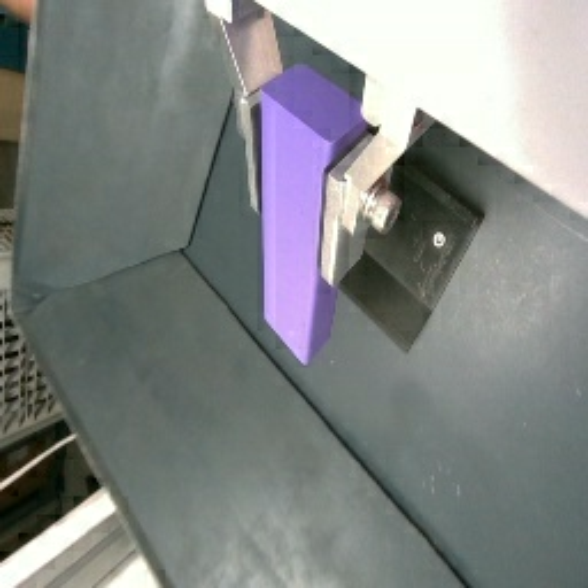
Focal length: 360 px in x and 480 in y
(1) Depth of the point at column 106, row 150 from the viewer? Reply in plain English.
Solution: Estimated at 43.0 cm.
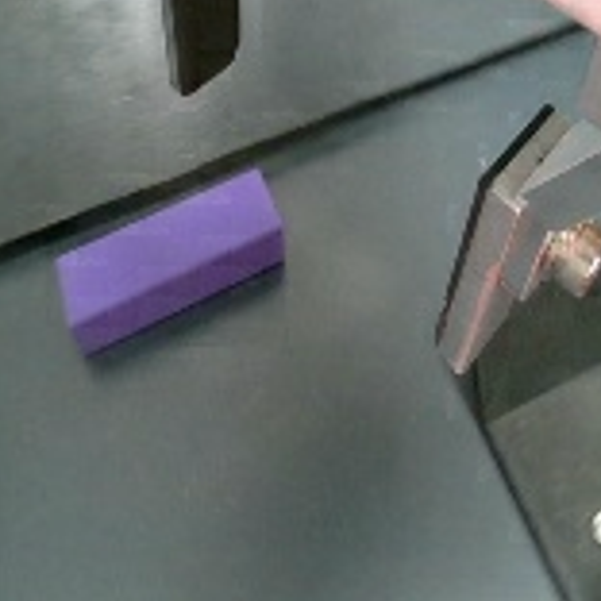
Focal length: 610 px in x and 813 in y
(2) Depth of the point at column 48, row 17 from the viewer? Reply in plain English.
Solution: Estimated at 28.4 cm.
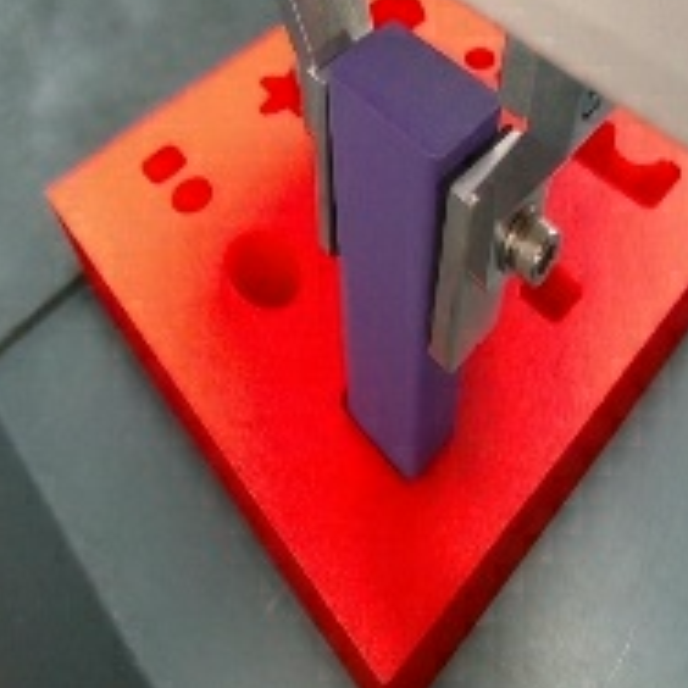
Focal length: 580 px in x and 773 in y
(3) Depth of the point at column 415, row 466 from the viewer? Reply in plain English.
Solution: Estimated at 17.3 cm.
